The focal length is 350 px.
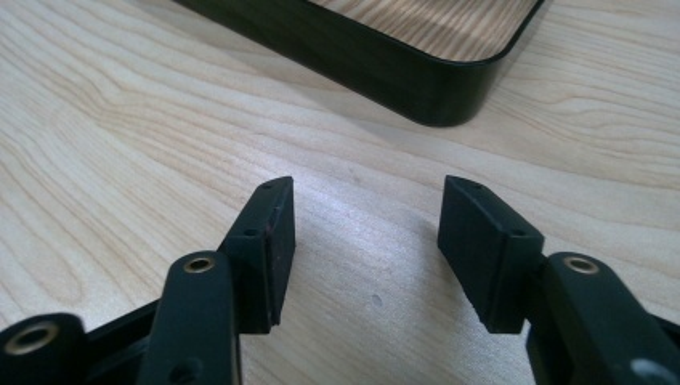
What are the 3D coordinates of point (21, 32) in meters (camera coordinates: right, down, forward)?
(-0.153, -0.077, 0.167)

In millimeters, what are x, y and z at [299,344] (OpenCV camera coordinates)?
(-11, 41, 95)

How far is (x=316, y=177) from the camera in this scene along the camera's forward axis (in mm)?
122

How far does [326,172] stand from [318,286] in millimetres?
40

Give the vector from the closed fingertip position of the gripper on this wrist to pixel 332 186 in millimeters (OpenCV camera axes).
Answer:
(-11, -10, 7)

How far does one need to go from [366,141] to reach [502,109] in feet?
0.183

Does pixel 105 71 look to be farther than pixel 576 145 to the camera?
Yes

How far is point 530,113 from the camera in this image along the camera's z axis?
134 mm

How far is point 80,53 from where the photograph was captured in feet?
0.521

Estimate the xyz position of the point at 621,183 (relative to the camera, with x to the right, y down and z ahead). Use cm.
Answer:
(9.7, -0.3, 11.8)

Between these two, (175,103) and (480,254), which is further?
(175,103)

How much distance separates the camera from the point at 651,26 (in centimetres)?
15.9

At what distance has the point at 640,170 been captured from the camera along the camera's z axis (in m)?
0.120

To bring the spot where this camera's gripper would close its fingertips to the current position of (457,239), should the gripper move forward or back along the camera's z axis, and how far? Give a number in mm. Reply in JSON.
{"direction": "back", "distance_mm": 24}

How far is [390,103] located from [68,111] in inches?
5.12

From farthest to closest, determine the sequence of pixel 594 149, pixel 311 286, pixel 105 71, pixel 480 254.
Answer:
pixel 105 71 > pixel 594 149 > pixel 311 286 > pixel 480 254

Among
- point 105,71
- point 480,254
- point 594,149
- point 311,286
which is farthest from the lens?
point 105,71

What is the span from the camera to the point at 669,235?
0.356 ft

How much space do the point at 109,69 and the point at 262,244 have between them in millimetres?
137

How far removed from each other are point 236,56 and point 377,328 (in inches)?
5.02

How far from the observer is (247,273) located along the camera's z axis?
0.070m

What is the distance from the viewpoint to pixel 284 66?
0.150 meters

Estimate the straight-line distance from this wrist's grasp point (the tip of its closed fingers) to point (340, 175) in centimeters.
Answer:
1.9

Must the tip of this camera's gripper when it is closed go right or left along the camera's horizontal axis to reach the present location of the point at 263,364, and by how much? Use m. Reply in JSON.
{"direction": "left", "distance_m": 0.029}

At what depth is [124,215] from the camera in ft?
0.380

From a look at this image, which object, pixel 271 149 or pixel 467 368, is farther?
pixel 271 149

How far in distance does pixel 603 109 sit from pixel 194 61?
17.0 cm
